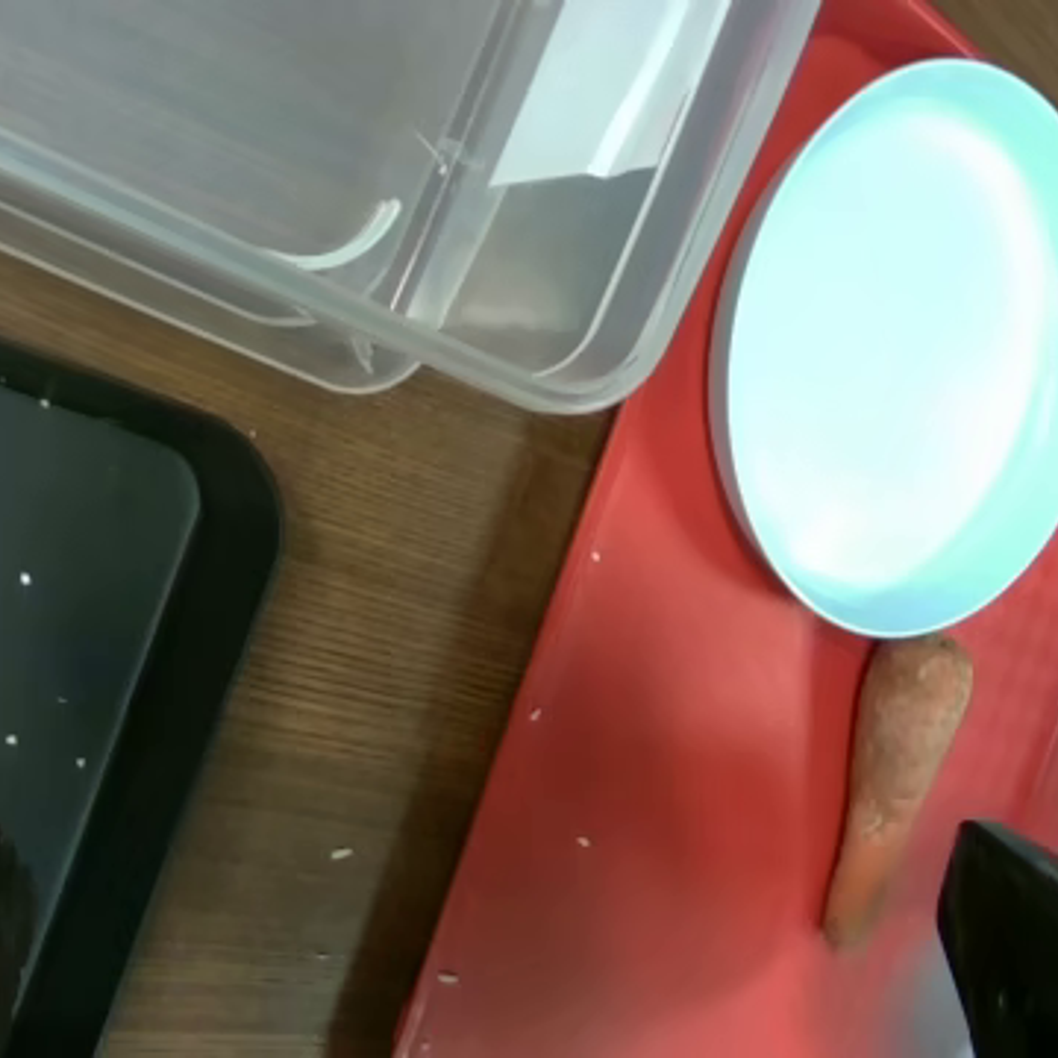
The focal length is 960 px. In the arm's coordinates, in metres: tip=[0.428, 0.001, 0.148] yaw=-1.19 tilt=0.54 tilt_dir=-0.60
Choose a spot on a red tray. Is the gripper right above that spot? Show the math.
Red tray: pixel (689, 768)
Spot straight below the gripper: (213, 588)
Offset right in the image ~ 0.158 m
Offset up in the image ~ -0.082 m
Image right, in the arm's axes = (cos(yaw), sin(yaw)) = (cos(-1.19), sin(-1.19)) = (0.372, -0.928)
Image up, in the arm's axes = (-sin(yaw), cos(yaw)) = (0.928, 0.372)
Move = offset right * image right + offset up * image up = 0.158 * (0.372, -0.928) + (-0.082) * (0.928, 0.372) = (-0.017, -0.177) m
New position = tip + move = (0.428, 0.001) + (-0.017, -0.177) = (0.411, -0.176) m
Length of the move = sqrt((-0.017)**2 + (-0.177)**2) = 0.178 m
Lined up (within 0.02 m)? 0.178 >= 0.02, so no
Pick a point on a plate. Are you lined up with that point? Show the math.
Plate: pixel (912, 336)
Spot straight below the gripper: (213, 588)
Offset right in the image ~ 0.241 m
Offset up in the image ~ 0.062 m
Image right, in the arm's axes = (cos(yaw), sin(yaw)) = (cos(-1.19), sin(-1.19)) = (0.372, -0.928)
Image up, in the arm's axes = (-sin(yaw), cos(yaw)) = (0.928, 0.372)
Move = offset right * image right + offset up * image up = 0.241 * (0.372, -0.928) + 0.062 * (0.928, 0.372) = (0.147, -0.201) m
New position = tip + move = (0.428, 0.001) + (0.147, -0.201) = (0.575, -0.200) m
Length of the move = sqrt(0.147**2 + (-0.201)**2) = 0.249 m
Lined up (within 0.02 m)? 0.249 >= 0.02, so no
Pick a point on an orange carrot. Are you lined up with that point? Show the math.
Orange carrot: pixel (894, 780)
Spot straight below the gripper: (213, 588)
Offset right in the image ~ 0.233 m
Offset up in the image ~ -0.092 m
Image right, in the arm's axes = (cos(yaw), sin(yaw)) = (cos(-1.19), sin(-1.19)) = (0.372, -0.928)
Image up, in the arm's axes = (-sin(yaw), cos(yaw)) = (0.928, 0.372)
Move = offset right * image right + offset up * image up = 0.233 * (0.372, -0.928) + (-0.092) * (0.928, 0.372) = (0.001, -0.250) m
New position = tip + move = (0.428, 0.001) + (0.001, -0.250) = (0.429, -0.249) m
Length of the move = sqrt(0.001**2 + (-0.250)**2) = 0.250 m
Lined up (within 0.02 m)? 0.250 >= 0.02, so no
